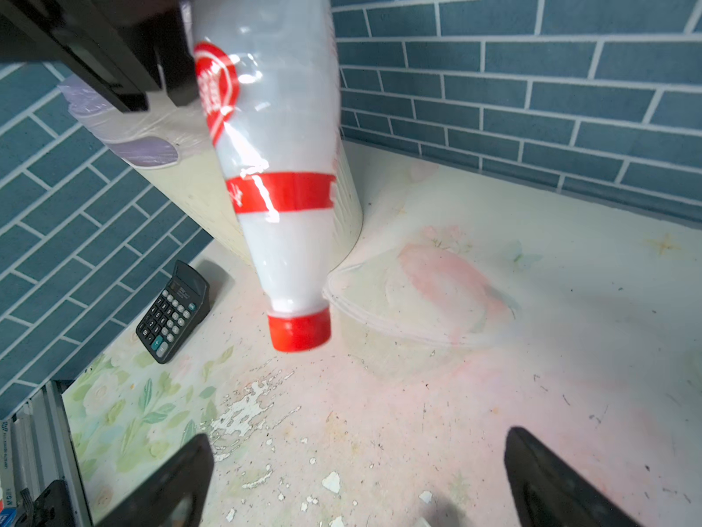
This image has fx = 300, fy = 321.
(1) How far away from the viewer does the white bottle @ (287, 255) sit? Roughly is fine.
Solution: 5 inches.
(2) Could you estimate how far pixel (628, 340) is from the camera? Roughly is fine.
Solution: 12 inches.
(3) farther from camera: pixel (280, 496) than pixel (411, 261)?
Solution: No.
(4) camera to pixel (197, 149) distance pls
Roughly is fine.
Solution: 11 inches.
